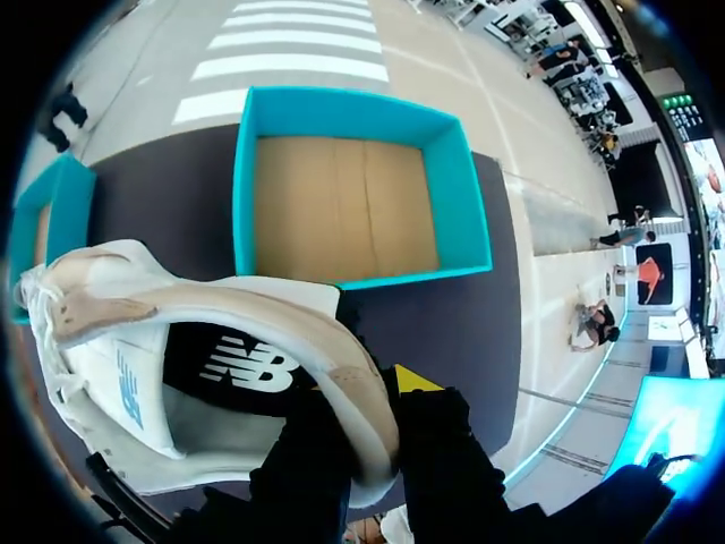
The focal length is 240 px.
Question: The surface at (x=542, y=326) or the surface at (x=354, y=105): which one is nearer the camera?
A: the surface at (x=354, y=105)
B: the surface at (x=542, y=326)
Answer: A: the surface at (x=354, y=105)

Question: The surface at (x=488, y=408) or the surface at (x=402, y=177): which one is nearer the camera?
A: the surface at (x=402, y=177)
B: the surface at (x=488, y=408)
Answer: A: the surface at (x=402, y=177)

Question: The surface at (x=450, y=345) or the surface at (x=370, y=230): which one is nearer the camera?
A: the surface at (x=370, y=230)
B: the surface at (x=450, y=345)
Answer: A: the surface at (x=370, y=230)

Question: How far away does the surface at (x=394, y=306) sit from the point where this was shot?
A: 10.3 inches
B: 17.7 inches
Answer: B: 17.7 inches

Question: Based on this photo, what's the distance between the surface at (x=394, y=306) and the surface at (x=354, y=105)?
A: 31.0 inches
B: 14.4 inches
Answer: B: 14.4 inches

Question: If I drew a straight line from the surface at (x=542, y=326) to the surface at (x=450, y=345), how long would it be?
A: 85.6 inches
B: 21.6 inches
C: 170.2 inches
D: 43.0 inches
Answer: A: 85.6 inches

